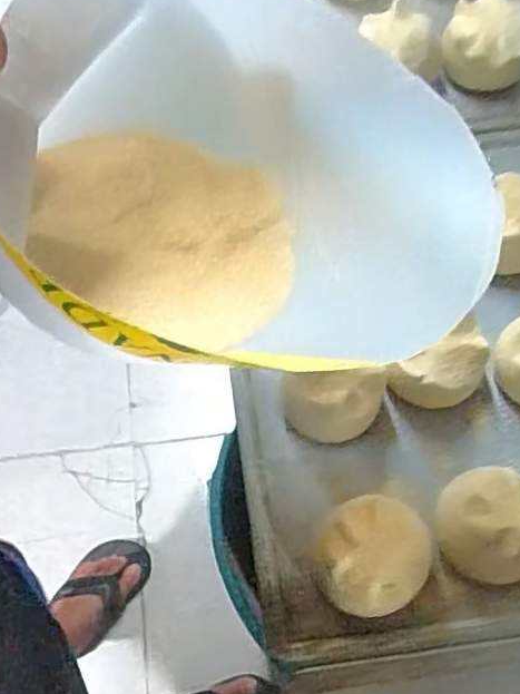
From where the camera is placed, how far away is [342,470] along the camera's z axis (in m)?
0.423

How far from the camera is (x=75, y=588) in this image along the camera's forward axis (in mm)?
1100

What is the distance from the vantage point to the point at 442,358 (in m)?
0.395

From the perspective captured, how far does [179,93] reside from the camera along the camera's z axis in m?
0.333

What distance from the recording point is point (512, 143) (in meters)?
0.491

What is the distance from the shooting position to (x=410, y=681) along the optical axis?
367mm

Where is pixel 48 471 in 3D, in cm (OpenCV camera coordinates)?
(-37.0, 21.8, 118.5)

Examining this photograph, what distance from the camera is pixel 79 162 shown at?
1.105 feet

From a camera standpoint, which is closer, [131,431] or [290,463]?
[290,463]

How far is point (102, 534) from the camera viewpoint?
45.28 inches

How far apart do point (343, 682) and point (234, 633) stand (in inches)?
33.38

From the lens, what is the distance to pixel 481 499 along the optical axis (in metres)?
0.362

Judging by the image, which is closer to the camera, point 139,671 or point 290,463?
point 290,463

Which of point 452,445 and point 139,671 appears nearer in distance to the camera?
point 452,445

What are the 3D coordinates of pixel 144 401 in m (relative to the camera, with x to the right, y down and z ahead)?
(-0.207, 0.098, 1.217)

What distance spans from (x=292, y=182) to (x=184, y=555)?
3.074 ft

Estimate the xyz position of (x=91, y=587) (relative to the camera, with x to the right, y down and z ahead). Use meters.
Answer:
(-0.276, 0.395, 1.102)

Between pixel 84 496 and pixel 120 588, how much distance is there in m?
0.173

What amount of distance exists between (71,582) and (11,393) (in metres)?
0.360

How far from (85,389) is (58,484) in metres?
0.173

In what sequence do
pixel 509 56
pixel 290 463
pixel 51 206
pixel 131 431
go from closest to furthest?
pixel 51 206 → pixel 290 463 → pixel 509 56 → pixel 131 431

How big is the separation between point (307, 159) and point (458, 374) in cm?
15.4

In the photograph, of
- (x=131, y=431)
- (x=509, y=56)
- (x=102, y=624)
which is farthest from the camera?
(x=131, y=431)
